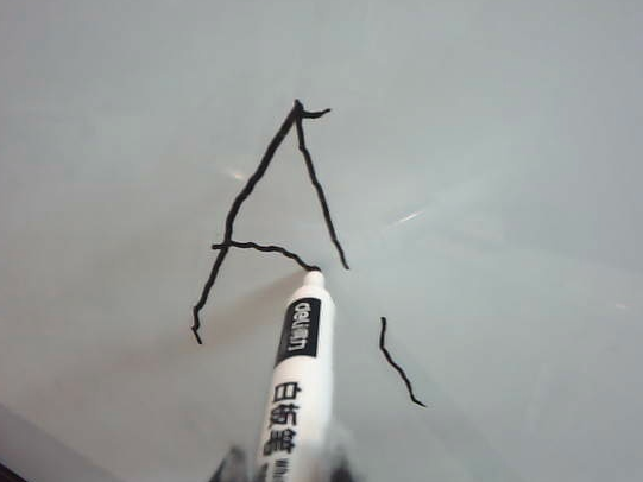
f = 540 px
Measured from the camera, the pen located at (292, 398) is 115 millimeters away.
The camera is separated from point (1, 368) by 326 millimeters.
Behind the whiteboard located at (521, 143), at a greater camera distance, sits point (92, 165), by 75 millimeters.
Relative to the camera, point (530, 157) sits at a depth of 139 millimeters.
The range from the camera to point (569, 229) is 141 millimeters.
